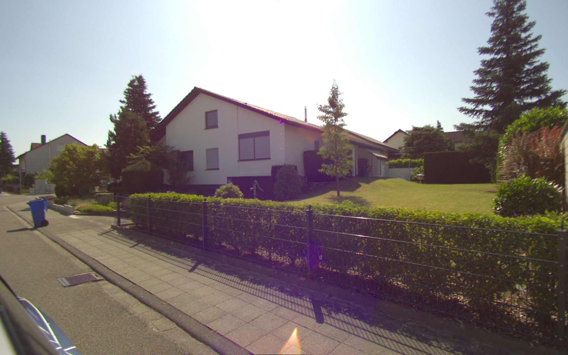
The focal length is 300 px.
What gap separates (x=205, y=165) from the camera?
67.1 ft

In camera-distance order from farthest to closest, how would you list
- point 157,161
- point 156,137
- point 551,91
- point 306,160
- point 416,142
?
point 416,142 > point 156,137 > point 157,161 > point 306,160 > point 551,91

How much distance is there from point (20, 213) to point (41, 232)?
8247 mm

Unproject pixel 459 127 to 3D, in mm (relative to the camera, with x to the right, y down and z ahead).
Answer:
(8683, -2285, 14263)

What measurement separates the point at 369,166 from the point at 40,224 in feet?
76.7

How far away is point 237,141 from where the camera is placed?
18744 millimetres

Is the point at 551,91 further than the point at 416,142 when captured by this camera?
No

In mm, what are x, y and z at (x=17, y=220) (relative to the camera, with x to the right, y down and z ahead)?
(-10936, 1768, 12292)

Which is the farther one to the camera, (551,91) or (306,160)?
(306,160)

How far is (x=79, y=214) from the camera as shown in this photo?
41.5 ft

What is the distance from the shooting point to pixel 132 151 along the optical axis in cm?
2037

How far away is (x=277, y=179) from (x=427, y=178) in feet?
56.6

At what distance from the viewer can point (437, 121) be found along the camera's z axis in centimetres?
4525

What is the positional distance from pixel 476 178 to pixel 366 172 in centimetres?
843

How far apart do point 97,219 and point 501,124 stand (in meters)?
18.5

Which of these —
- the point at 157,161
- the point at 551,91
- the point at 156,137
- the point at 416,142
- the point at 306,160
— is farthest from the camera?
the point at 416,142

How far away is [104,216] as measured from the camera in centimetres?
1340

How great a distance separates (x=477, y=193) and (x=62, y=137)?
66.4 metres

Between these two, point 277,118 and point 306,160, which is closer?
point 277,118

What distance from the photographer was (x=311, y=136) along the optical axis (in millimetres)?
19623

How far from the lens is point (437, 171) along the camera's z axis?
2504cm

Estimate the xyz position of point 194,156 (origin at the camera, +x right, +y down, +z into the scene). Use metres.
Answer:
(-6.08, -1.35, 21.04)

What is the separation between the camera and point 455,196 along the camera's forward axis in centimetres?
1180
